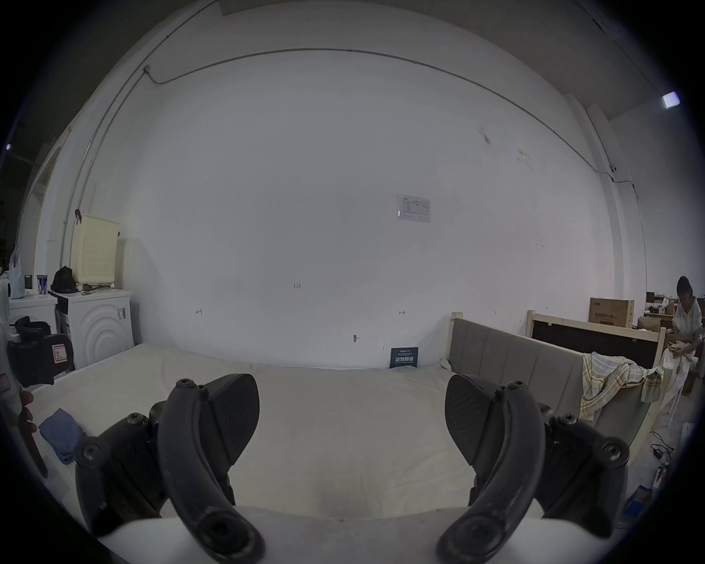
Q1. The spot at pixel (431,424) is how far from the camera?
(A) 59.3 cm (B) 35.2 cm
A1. A

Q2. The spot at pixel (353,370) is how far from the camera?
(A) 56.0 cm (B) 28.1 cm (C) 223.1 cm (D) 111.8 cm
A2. D

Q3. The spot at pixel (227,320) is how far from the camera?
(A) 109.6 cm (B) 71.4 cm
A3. A

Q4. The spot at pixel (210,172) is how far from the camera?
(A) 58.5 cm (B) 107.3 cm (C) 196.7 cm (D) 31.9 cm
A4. B

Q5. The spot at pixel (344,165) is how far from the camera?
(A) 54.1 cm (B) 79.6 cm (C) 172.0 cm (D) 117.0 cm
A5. D

